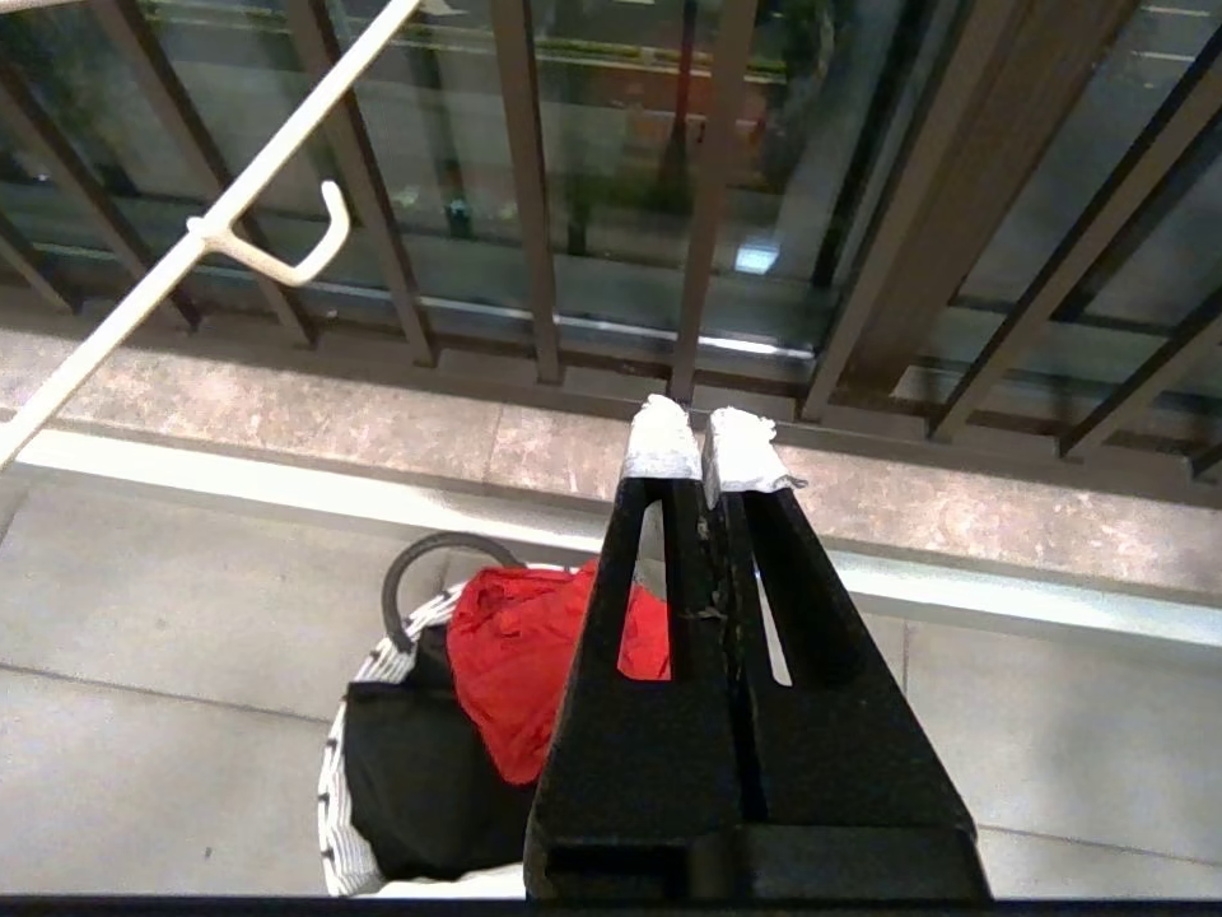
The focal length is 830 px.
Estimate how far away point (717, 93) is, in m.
0.515
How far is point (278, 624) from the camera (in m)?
1.052
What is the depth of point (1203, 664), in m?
1.024
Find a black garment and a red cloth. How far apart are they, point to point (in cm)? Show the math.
Black garment: at (439, 813), depth ~ 66.4 cm
Red cloth: at (518, 613), depth ~ 69.5 cm
Gap in the image plane ~ 16.8 cm
Depth gap = 69.5 - 66.4 = 3.1 cm
Straight-line distance = sqrt(gap in the image plane**2 + depth gap**2) = sqrt(16.8**2 + 3.1**2) = 17.1 cm
